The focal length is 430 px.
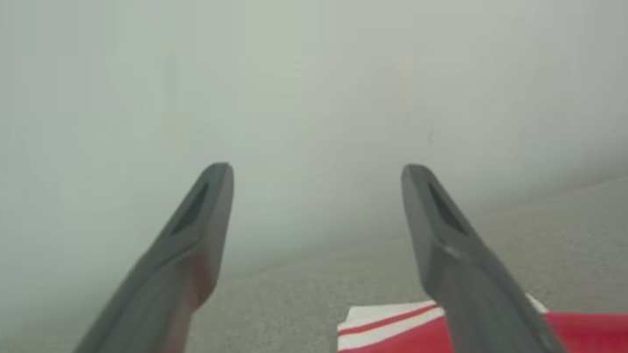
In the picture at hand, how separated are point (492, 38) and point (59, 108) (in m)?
0.455

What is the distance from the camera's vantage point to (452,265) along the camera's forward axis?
0.082 m

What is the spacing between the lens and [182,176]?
44.2cm

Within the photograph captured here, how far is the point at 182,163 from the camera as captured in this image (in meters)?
0.437

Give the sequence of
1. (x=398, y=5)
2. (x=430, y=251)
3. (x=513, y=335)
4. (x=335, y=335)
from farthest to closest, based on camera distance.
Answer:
1. (x=398, y=5)
2. (x=335, y=335)
3. (x=430, y=251)
4. (x=513, y=335)

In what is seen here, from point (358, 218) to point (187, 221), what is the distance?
45.3 centimetres

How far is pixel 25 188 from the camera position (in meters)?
0.404

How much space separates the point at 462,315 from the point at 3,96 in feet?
1.410

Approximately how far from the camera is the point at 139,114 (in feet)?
1.318

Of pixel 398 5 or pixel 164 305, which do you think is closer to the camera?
pixel 164 305

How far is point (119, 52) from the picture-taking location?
37.2cm

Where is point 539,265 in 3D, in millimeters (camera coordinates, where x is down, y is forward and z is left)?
(71, 339, -180)

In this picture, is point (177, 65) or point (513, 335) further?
point (177, 65)

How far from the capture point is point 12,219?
41.4 centimetres

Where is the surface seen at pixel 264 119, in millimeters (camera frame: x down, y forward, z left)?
(-61, 439, 53)

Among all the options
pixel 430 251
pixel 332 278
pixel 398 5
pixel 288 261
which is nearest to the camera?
pixel 430 251

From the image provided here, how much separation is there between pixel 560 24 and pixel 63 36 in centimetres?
52.4

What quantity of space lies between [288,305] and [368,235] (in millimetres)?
246

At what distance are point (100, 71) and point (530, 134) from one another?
0.506 m

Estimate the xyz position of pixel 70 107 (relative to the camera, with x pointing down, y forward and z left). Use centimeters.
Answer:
(-6.5, 38.2, 22.9)

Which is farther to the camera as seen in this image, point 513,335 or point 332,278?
point 332,278

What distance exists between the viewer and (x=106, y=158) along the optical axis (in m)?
0.412

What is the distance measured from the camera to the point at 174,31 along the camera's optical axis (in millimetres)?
376
